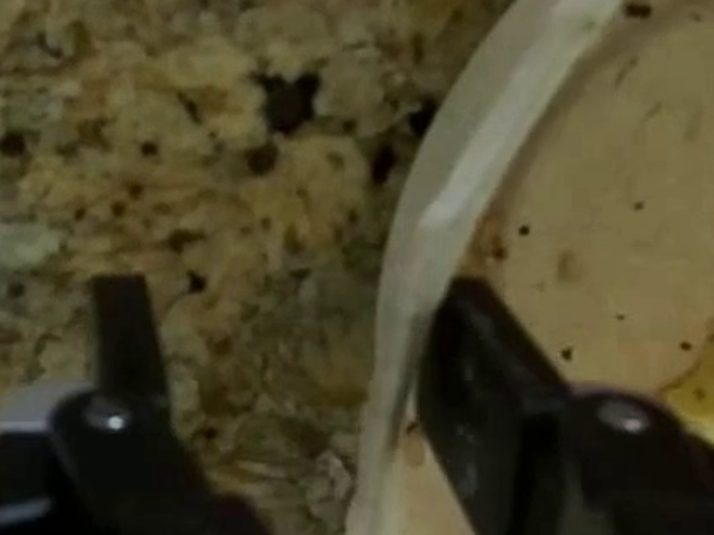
> Along the viewing direction, how far away is the spot at (532, 234)?
24.5 cm
> Along the viewing direction, how far away is the spot at (183, 429)?
22.7 cm
> Along the viewing direction, how far away is the spot at (329, 78)?
21.3 cm
